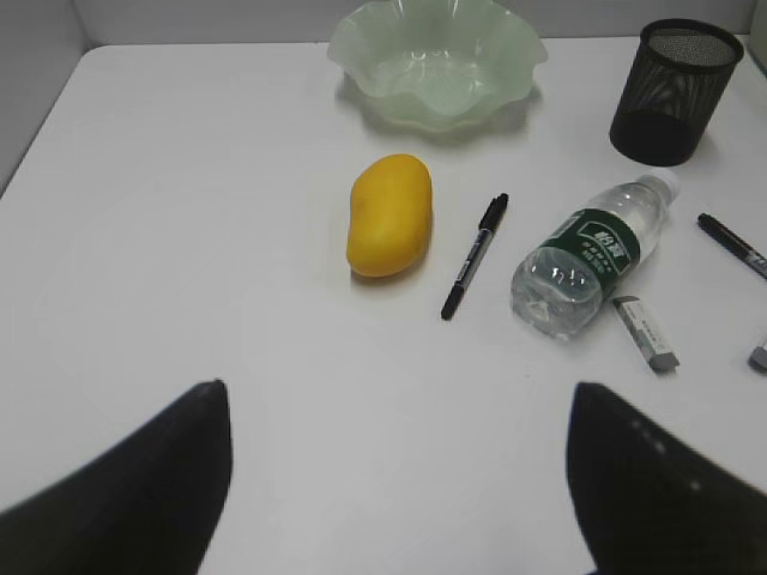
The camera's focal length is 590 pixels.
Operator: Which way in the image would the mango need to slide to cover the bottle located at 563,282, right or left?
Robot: right
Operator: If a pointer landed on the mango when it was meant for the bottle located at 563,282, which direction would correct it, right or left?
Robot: right
